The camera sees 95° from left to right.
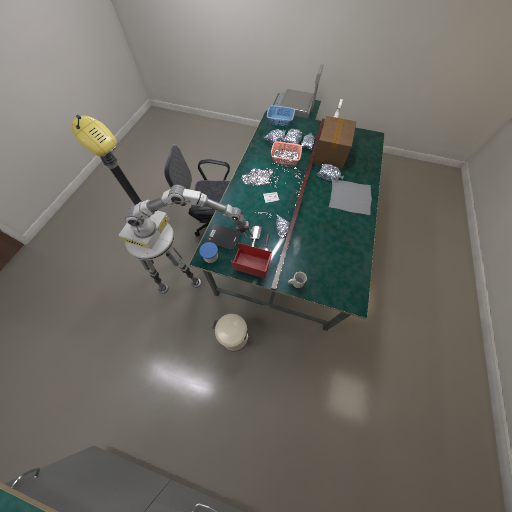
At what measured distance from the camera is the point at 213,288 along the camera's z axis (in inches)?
82.67

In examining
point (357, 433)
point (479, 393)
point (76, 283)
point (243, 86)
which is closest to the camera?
point (357, 433)

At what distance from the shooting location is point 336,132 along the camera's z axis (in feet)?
6.284

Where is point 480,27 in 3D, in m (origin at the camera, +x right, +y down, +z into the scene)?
(1.991, -2.026, 2.057)

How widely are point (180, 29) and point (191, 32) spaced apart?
0.460 feet

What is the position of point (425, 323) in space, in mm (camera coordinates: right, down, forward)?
(1589, 633, 2175)

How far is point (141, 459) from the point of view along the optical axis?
1.713 m

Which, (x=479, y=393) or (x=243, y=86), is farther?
(x=243, y=86)

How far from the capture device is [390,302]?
2267 mm

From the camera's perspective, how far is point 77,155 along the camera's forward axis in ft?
9.311

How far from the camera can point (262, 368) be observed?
199.5cm

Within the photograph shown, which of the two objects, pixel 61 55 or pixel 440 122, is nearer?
pixel 61 55

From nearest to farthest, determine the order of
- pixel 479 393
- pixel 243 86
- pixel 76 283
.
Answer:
1. pixel 479 393
2. pixel 76 283
3. pixel 243 86

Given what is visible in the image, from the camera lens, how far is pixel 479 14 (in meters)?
1.999

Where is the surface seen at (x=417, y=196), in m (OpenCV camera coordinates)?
(2.013, -0.742, 2.892)

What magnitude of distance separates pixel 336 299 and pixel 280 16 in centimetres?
290.6

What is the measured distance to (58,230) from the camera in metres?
2.642

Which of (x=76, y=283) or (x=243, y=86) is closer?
(x=76, y=283)

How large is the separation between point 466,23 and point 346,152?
1675 millimetres

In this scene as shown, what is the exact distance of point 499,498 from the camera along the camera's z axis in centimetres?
162.2

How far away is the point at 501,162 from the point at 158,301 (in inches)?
152.42

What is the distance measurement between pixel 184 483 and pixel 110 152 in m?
2.208

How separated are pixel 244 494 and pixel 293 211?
2.071m
